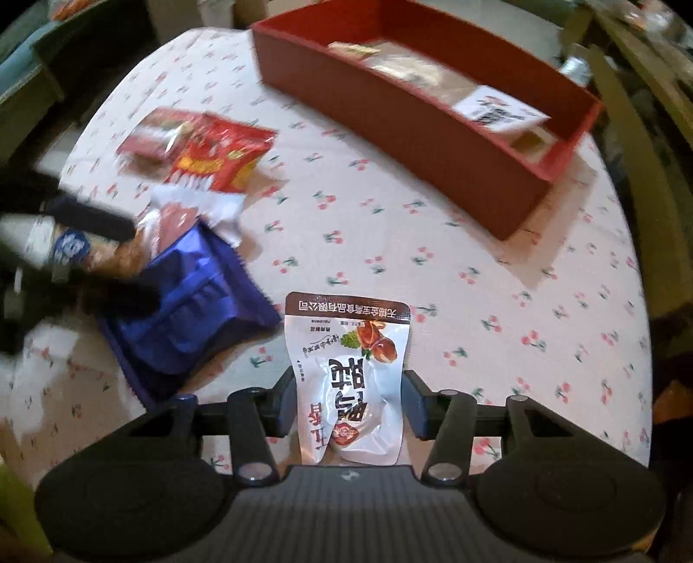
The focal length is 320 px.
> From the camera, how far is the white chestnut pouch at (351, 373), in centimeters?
about 14.3 centimeters
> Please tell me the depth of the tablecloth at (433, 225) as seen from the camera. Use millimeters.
about 208 millimeters
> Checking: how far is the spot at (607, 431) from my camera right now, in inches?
about 6.3 inches
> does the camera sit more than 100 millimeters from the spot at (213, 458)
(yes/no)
yes
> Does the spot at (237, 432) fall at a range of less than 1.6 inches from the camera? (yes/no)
no
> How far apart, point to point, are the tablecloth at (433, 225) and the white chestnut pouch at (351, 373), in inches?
about 4.7 inches
